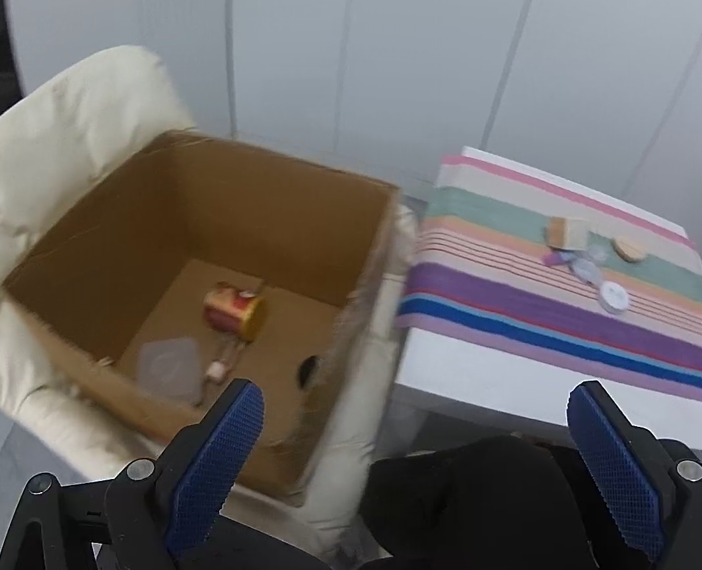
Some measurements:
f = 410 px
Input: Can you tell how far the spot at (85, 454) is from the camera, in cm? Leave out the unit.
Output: 28.9
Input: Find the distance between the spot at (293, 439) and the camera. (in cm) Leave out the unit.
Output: 22.9
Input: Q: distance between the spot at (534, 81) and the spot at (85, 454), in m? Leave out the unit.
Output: 1.175
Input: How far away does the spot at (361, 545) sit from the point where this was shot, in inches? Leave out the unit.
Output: 27.0
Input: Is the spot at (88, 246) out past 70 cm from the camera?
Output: no
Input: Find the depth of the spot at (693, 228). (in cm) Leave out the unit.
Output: 95.9
